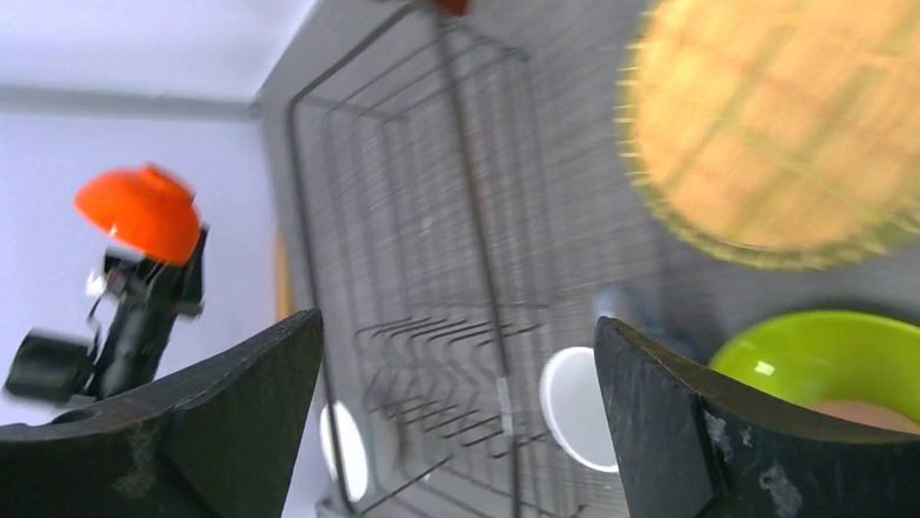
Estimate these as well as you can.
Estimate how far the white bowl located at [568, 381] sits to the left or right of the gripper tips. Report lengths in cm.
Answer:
Right 6.2 centimeters.
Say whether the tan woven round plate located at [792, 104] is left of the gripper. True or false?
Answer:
False.
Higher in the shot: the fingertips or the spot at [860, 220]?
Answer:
The spot at [860, 220].
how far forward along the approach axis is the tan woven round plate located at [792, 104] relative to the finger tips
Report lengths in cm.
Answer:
14.3 centimeters.
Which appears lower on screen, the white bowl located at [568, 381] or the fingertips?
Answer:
The white bowl located at [568, 381].
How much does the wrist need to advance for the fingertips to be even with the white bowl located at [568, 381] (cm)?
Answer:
5.4 centimeters.
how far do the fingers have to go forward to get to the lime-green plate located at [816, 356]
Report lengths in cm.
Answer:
4.7 centimeters.
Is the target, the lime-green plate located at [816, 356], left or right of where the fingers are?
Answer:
Right.
